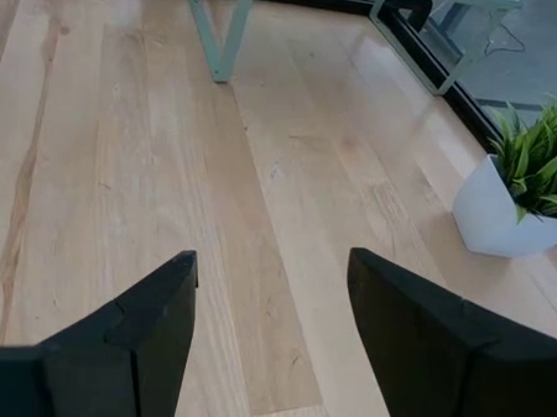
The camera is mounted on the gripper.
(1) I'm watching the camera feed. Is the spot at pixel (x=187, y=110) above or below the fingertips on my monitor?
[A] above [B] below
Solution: [A]
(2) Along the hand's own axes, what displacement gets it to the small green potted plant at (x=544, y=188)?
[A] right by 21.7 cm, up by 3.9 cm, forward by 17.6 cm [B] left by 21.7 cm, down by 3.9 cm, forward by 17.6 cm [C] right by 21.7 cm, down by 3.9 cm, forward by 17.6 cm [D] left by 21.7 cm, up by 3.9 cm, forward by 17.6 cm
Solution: [C]
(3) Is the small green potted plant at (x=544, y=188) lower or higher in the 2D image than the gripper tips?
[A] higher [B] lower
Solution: [A]
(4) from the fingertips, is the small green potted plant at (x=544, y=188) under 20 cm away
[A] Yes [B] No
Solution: [B]
